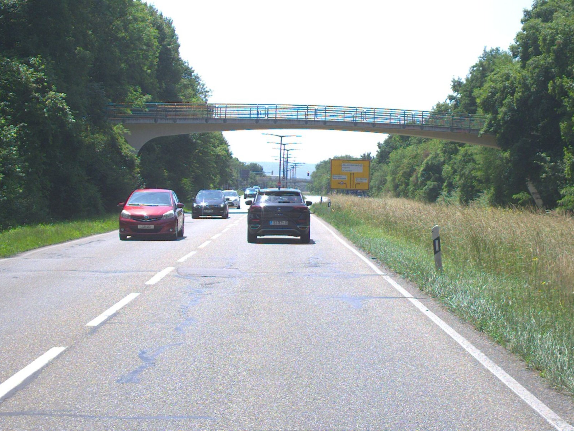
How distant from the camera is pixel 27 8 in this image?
50461 mm

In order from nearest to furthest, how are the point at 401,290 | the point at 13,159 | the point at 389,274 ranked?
the point at 401,290
the point at 389,274
the point at 13,159

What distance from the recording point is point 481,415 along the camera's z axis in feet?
27.4

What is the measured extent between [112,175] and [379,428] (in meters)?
60.2

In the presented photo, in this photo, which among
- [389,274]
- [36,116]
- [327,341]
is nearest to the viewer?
[327,341]

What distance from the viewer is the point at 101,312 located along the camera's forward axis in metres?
14.8

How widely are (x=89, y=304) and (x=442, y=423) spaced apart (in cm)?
858

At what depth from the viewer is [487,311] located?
46.1ft

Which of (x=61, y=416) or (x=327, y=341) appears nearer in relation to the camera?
(x=61, y=416)

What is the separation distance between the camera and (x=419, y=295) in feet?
57.5

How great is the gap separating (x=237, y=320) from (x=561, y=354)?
462 centimetres

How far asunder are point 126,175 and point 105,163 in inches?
113

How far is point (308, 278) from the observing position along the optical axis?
2066 cm

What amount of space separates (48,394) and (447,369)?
339cm

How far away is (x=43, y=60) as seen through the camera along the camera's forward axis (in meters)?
49.0

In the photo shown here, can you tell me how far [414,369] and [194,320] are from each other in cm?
429

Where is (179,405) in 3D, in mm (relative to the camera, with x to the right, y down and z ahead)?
(-753, 1325, 8655)

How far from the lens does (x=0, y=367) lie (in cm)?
1034

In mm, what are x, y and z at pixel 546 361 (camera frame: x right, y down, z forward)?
(2166, 1210, 10226)

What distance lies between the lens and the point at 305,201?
33.3m

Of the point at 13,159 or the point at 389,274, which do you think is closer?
the point at 389,274

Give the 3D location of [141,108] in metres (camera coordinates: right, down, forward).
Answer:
(-8.61, -6.29, 72.83)

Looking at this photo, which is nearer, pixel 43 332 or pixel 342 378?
pixel 342 378
